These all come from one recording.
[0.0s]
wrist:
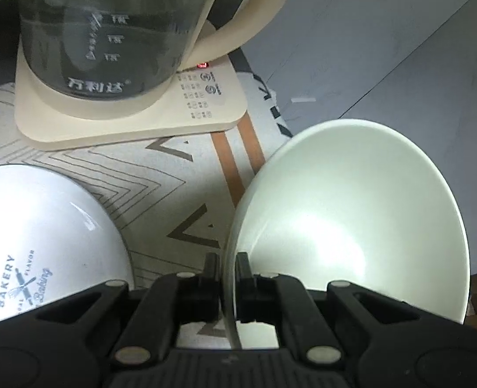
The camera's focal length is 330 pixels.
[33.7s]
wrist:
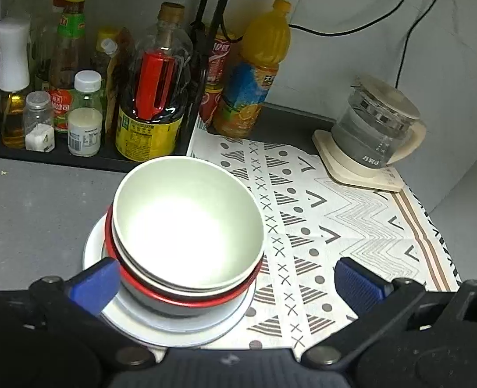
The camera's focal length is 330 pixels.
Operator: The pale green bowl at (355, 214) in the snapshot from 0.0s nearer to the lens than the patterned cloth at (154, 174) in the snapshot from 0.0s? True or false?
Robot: true
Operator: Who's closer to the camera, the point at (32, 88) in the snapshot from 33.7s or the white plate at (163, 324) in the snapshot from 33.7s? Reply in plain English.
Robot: Comparing how far the point at (32, 88) in the snapshot from 33.7s and the white plate at (163, 324) in the snapshot from 33.7s are from the camera, the nearer is the white plate at (163, 324) in the snapshot from 33.7s.
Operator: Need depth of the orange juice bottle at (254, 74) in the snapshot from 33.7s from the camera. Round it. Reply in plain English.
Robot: The orange juice bottle at (254, 74) in the snapshot from 33.7s lies at roughly 54 centimetres from the camera.
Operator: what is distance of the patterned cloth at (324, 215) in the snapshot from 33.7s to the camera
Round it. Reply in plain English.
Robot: Relative to the camera, the patterned cloth at (324, 215) in the snapshot from 33.7s sits at a depth of 56 centimetres.
